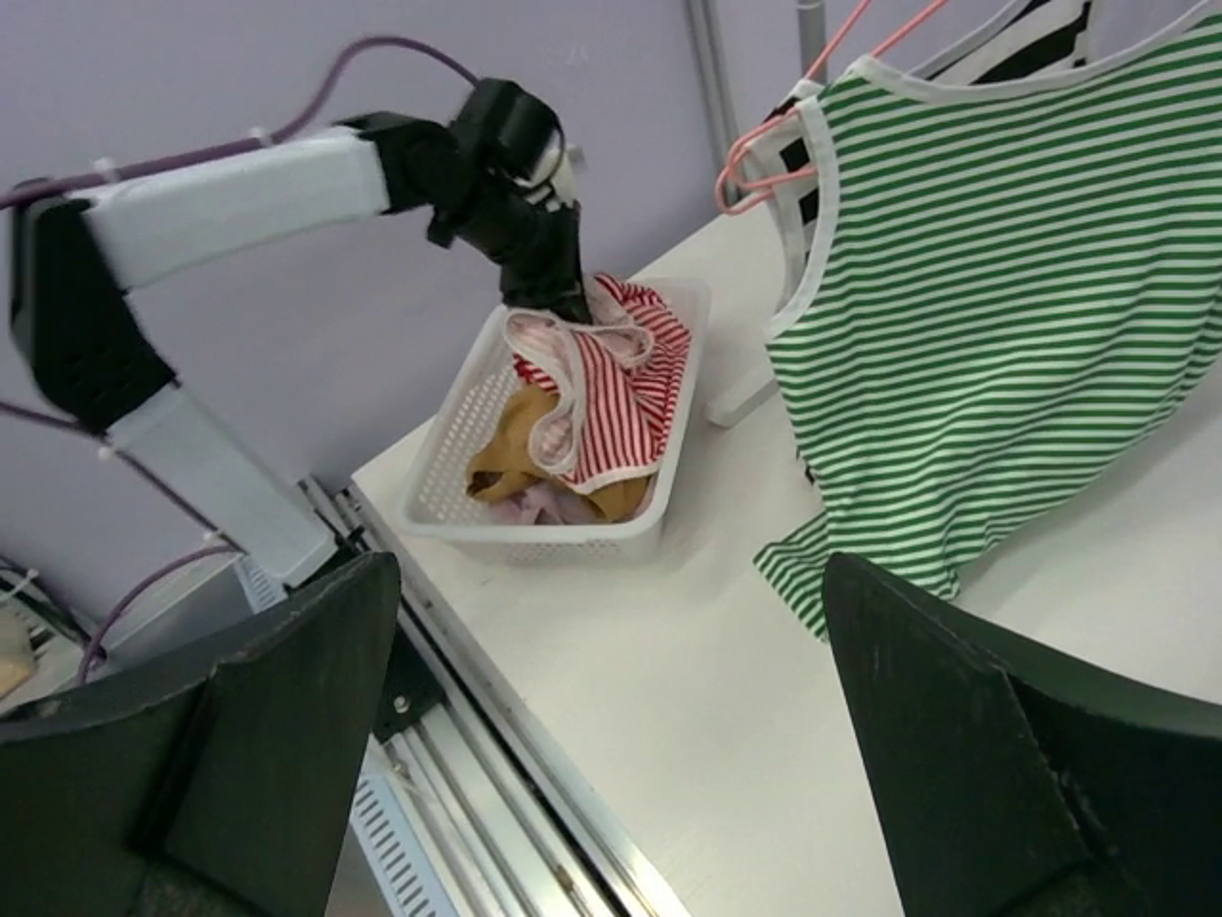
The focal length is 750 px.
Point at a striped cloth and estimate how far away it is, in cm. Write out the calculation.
Location: (613, 367)
Edges: (586, 283), (626, 478)
Size in the image = √((626 - 586)² + (478 - 283)²) = 199 px
Real size ≈ 19.7 cm
Distance from the camera = focal length · real size / size in the image = 750 · 19.7 / 199 = 74.2 cm
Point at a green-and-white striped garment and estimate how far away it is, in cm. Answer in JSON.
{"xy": [1003, 314], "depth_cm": 52.1}
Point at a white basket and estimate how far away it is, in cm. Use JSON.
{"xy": [440, 511], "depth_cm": 73.7}
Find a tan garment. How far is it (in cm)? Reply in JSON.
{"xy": [503, 469], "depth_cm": 74.2}
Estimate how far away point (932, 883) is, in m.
0.10
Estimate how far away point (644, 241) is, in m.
1.08
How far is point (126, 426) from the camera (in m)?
0.45
